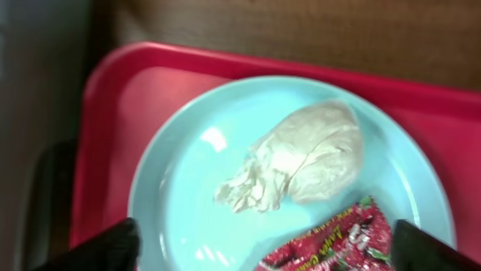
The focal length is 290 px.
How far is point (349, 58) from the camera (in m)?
0.165
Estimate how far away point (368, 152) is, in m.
0.157
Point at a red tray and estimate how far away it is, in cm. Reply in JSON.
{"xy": [479, 133], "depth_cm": 15.2}
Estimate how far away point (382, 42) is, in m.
0.160
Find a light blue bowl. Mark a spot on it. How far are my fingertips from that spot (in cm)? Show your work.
Where the fingertips would meet: at (264, 232), depth ~ 9.5 cm
Light blue bowl: at (207, 243), depth ~ 18.5 cm
Forward = object depth - fingertip depth = 18.5 - 9.5 = 9.0 cm
Right of the fingertips ~ -3.7 cm
Down from the fingertips ~ 4.0 cm
Distance = sqrt(forward**2 + right**2 + down**2) = sqrt(9.0**2 + (-3.7)**2 + 4.0**2) = 10.5 cm
